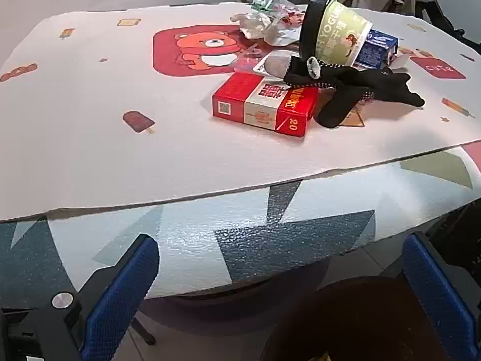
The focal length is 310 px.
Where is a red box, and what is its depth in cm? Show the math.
Location: (250, 99)
Edge pixels: (216, 91), (312, 113)
Size in the image = √((312 − 216)² + (113 − 91)²) = 98 px
Physical size ≈ 8.9 cm
Depth = focal length × physical size / size in the image = 310 × 8.9 / 98 = 28.2 cm
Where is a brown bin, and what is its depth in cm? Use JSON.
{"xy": [371, 323], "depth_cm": 38.1}
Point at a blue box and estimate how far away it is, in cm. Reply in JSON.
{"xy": [380, 48], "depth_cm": 38.9}
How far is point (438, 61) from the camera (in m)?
0.510
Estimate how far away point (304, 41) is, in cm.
32.1
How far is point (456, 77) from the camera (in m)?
0.462
